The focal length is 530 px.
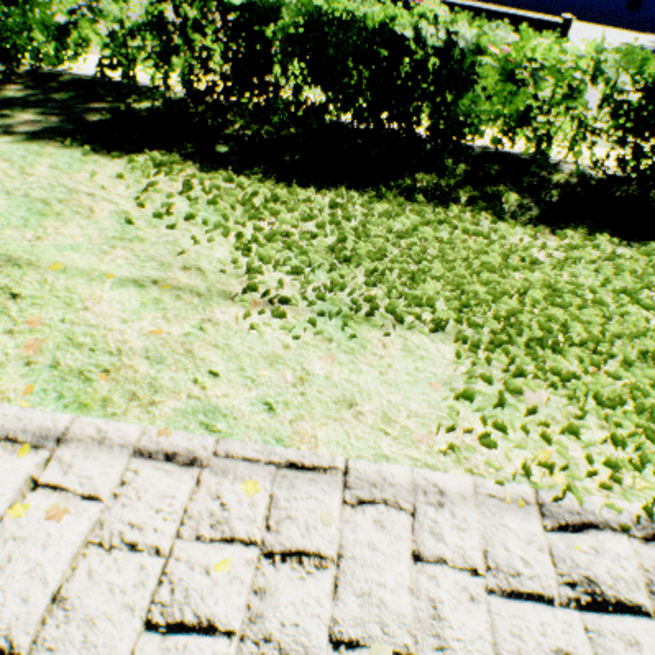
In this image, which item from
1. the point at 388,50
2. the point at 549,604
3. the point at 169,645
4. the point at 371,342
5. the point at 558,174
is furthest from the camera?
the point at 558,174

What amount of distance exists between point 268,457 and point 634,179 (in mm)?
6483

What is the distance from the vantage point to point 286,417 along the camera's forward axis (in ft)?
10.9

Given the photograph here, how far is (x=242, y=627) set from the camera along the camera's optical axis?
2428mm

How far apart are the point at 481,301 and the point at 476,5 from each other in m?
19.8

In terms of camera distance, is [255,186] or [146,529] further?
[255,186]

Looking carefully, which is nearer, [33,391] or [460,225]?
[33,391]

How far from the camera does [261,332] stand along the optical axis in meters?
3.83

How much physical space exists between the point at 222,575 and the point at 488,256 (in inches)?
145

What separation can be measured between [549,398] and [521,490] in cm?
83

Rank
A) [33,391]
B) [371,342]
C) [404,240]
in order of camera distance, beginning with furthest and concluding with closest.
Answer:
[404,240], [371,342], [33,391]

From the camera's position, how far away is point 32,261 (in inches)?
165

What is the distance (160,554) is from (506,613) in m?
1.64

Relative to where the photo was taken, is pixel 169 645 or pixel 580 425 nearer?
pixel 169 645

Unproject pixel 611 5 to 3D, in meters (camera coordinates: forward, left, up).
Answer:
(30.45, -18.21, 20.63)

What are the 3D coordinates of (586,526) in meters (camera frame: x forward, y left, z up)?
(2.99, -1.45, -1.09)

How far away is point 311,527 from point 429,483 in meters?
0.73

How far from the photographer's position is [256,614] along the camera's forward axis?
2.47 m

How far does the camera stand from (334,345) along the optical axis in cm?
388

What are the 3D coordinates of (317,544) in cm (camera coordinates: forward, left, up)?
(274, 4, -105)

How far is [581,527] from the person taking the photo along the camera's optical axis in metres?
2.98

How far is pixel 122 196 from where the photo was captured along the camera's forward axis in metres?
5.18

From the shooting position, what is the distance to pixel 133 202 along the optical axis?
5.11 metres
